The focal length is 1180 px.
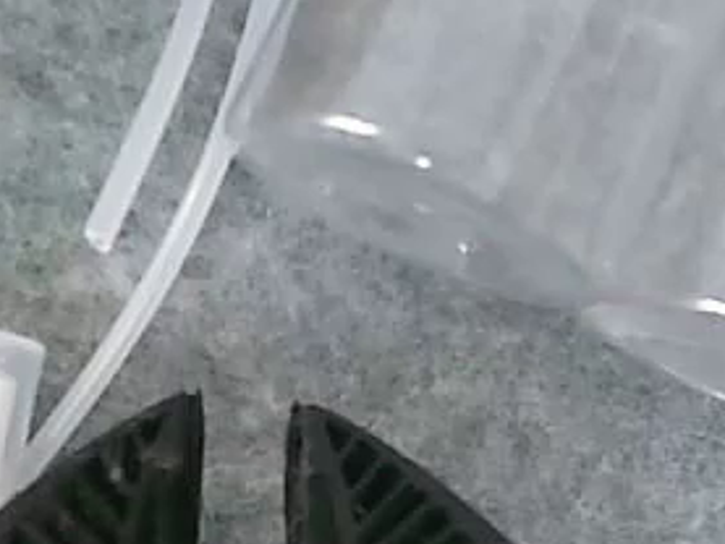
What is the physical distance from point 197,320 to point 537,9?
0.06 metres

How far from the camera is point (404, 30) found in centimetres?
14.0

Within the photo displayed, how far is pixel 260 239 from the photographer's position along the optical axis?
137 mm

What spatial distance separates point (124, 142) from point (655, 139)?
0.215 ft

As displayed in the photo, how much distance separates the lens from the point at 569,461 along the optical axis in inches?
5.69

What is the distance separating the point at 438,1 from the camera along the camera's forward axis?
0.470ft

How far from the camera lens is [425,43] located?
0.14m

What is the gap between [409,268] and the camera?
0.14 metres

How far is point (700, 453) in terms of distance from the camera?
14.8cm

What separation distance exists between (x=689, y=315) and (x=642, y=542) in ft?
0.09

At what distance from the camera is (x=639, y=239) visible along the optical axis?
148 mm

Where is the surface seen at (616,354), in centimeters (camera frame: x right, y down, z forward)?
(3.1, 1.0, 14.6)

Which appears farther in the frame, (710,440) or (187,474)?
(710,440)

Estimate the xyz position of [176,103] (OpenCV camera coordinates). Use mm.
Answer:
(-21, -20, 135)

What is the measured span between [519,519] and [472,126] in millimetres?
48

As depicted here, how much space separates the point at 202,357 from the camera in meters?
0.14

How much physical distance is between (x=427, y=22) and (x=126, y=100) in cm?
3.8

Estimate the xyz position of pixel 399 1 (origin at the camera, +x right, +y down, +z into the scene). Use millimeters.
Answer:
(4, -32, 141)

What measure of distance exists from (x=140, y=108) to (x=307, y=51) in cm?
2.1
